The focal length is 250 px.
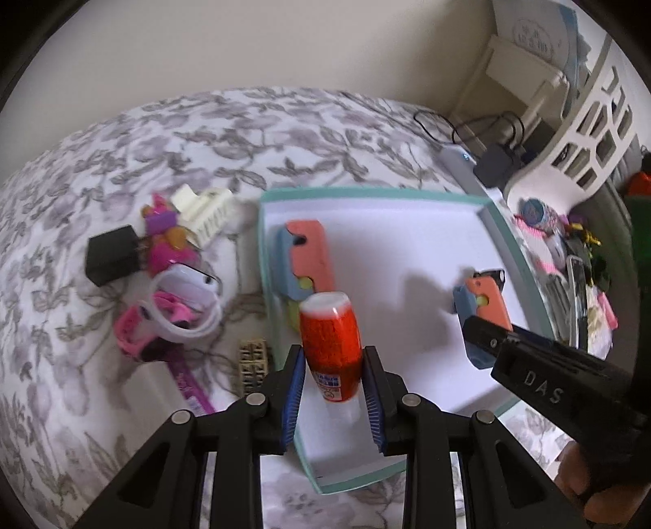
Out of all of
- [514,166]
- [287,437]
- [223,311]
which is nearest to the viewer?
[287,437]

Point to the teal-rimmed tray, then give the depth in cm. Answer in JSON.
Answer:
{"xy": [285, 195], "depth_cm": 20.4}

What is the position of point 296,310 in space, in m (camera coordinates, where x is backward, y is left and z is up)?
(-0.173, 0.023, -0.017)

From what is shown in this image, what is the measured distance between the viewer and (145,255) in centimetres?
18.1

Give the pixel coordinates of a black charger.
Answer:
[112,255]

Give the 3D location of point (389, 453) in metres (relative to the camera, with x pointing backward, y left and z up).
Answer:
(-0.065, -0.019, -0.053)

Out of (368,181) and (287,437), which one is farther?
(368,181)

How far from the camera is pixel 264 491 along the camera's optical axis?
0.417ft

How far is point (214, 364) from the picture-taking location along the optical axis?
0.16m

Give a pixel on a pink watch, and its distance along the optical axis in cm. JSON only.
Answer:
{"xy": [155, 326], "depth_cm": 12.5}

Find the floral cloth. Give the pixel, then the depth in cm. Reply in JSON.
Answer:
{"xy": [204, 134], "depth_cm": 25.9}

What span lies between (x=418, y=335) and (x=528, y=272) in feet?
0.59

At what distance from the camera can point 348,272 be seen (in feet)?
0.69

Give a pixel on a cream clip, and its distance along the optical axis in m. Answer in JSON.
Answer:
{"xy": [204, 210], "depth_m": 0.180}

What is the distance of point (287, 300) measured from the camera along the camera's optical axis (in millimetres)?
178

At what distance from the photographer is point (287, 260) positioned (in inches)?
7.19

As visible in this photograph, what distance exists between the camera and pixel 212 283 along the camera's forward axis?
6.18 inches

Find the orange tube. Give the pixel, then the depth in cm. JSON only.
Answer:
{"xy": [330, 340], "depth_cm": 10.6}

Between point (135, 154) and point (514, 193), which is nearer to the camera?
point (135, 154)

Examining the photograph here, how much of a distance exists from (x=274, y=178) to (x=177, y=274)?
15.5 cm

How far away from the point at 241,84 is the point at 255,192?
319 millimetres

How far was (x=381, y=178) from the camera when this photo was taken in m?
0.28

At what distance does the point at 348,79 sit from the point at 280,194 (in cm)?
39.5
